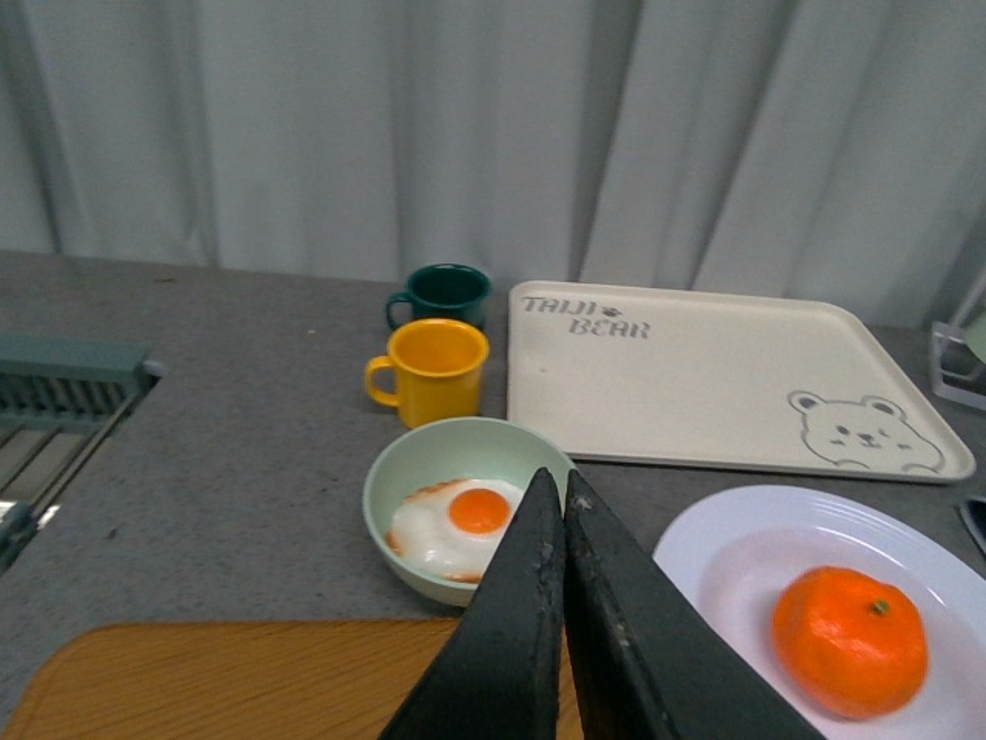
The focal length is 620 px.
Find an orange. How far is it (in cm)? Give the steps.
Position in the image: (848, 631)
Opposite edges: (803, 689), (901, 591)
Size in the image = √((901 - 803)² + (689 - 591)²) = 139 px
True size ≈ 7.4 cm
Distance = focal length · true size / size in the image = 620 · 7.4 / 139 = 33.0 cm
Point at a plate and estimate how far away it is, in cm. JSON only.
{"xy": [737, 546], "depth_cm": 39.5}
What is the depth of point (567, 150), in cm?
59.1
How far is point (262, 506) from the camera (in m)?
0.42
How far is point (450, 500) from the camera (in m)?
0.41
